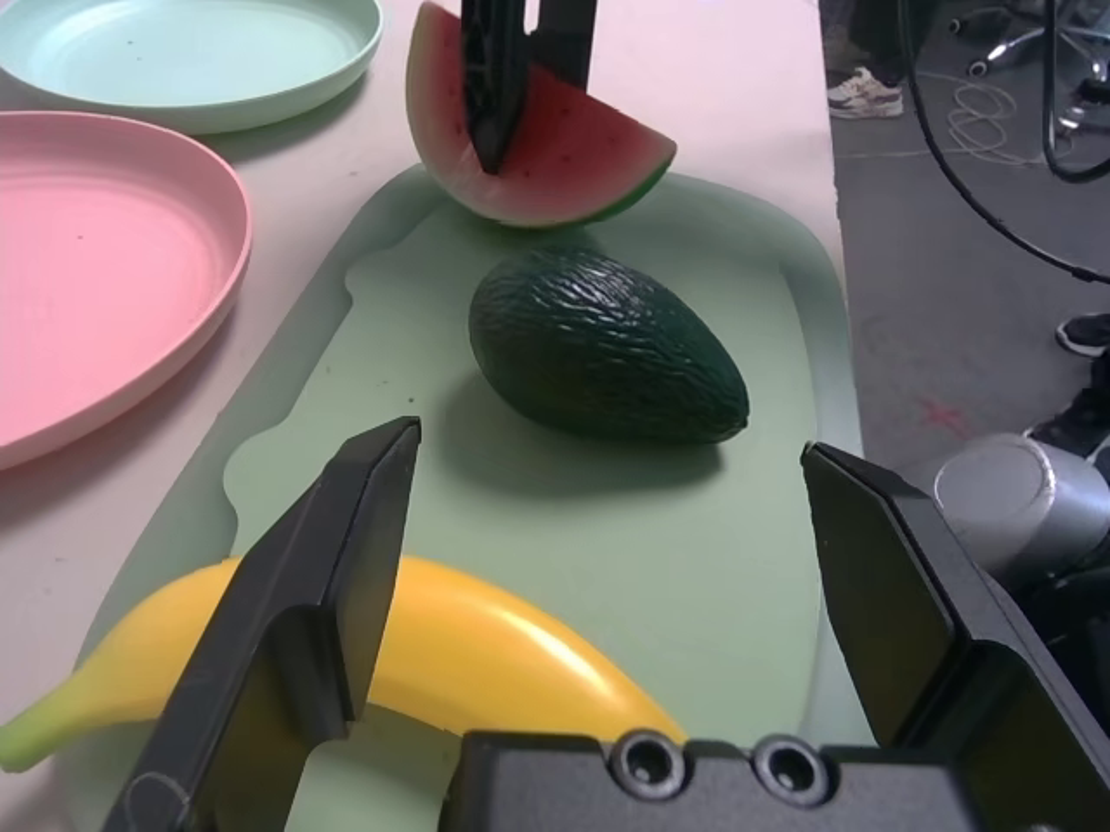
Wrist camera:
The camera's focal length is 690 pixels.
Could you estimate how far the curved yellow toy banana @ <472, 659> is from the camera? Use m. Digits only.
0.156
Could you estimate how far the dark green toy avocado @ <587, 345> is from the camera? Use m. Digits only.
0.215
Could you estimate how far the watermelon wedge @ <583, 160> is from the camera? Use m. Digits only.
0.283
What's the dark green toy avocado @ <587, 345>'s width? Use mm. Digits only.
57
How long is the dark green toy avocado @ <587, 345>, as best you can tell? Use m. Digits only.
0.097
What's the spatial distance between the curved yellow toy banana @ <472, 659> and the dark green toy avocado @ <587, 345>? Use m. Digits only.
0.102
